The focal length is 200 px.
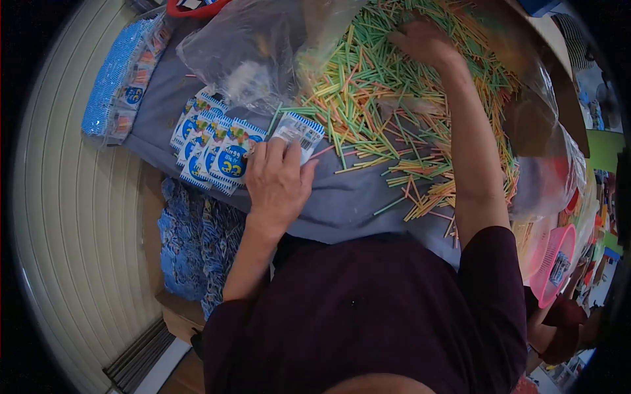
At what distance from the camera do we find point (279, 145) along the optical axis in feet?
0.899

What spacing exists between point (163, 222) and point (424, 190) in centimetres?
83.6

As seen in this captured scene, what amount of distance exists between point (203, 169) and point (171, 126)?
0.527ft

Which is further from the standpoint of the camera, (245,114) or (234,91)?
(245,114)

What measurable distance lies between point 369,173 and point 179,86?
1.432ft

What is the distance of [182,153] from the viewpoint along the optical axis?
0.293 meters

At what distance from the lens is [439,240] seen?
347 millimetres

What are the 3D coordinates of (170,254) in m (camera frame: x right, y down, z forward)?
(-0.593, 0.216, 0.602)

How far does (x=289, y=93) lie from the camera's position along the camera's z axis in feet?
0.963

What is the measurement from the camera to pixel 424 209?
0.342m

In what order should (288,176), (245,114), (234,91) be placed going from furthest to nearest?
(245,114) > (234,91) > (288,176)

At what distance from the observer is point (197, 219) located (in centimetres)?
61.9

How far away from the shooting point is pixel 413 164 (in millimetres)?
330

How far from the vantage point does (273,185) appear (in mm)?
252

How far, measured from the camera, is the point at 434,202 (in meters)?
0.339

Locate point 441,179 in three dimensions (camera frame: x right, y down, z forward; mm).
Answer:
(220, -38, 330)

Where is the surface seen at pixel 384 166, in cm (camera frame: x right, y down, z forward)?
(10.5, -5.5, 33.2)

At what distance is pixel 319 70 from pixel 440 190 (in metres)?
0.296

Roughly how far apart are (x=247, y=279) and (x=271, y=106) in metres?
0.284

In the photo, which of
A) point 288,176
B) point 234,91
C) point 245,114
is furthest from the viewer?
point 245,114

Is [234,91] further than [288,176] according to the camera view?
Yes

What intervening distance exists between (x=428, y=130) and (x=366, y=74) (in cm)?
15.3
